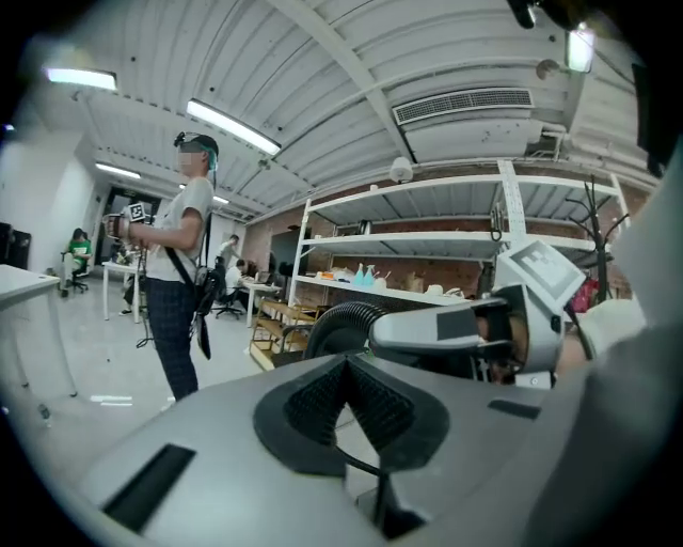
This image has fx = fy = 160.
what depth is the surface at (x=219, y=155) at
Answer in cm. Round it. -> 209 cm
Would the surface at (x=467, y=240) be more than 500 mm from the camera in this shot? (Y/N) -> Y
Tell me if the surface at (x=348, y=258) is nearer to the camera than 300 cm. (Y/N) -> Y
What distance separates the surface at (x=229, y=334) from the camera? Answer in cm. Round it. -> 207 cm
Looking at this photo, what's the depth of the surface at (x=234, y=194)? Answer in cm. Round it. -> 356 cm
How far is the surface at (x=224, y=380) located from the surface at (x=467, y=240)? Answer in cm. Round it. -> 223 cm
